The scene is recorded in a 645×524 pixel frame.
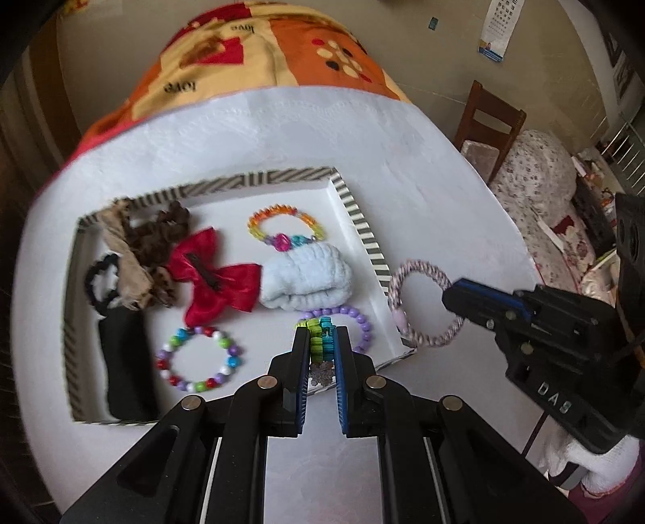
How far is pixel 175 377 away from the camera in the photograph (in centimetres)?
17.4

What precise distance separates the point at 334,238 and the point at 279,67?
1.039ft

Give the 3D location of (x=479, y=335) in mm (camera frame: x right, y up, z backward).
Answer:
(198, -83, -261)

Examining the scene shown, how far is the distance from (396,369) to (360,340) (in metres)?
0.049

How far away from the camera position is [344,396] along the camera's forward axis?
7.5cm

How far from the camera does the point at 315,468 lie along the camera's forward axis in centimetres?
16.7

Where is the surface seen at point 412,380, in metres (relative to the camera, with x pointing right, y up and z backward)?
(0.091, -0.111, -0.222)

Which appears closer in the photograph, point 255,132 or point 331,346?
point 331,346

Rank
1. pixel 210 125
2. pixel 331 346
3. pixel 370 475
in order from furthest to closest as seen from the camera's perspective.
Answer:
1. pixel 210 125
2. pixel 370 475
3. pixel 331 346

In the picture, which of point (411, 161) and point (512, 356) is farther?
point (411, 161)

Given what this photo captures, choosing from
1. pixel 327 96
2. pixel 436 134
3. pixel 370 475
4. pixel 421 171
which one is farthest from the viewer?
pixel 436 134

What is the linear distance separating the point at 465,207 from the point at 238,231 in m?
0.358

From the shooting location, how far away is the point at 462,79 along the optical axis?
61.9 cm

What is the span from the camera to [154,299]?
188 millimetres

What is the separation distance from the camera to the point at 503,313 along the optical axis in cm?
11.2

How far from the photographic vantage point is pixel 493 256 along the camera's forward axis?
331 mm

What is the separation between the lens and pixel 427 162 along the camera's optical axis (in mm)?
384

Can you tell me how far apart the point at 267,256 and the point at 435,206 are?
0.264 m

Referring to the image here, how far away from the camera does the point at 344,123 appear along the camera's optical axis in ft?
1.086

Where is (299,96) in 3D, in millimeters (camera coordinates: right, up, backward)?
(-34, 260, -303)

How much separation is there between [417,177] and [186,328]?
0.384 m

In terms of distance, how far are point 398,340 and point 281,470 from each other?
0.164 meters

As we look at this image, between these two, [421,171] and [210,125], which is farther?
[421,171]
